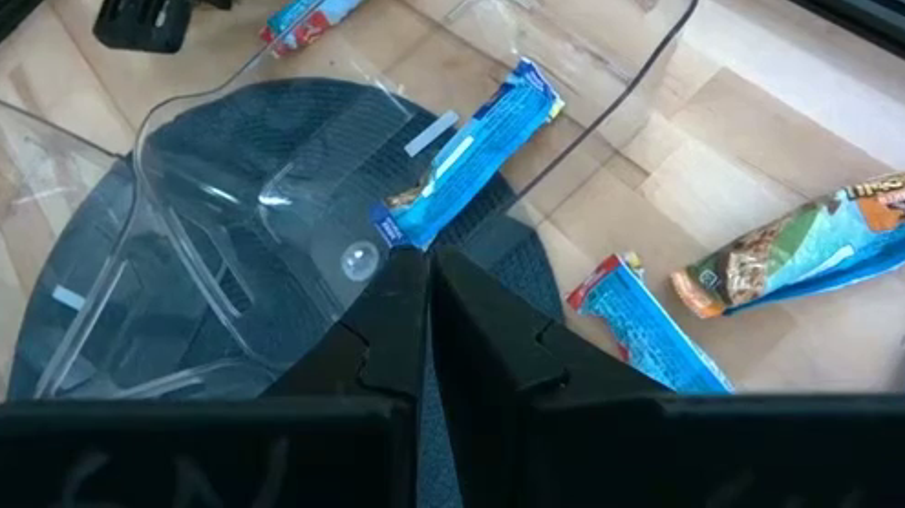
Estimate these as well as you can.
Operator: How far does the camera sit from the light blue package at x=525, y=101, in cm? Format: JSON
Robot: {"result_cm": 33.5}
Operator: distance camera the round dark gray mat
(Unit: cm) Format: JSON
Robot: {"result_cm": 39.6}
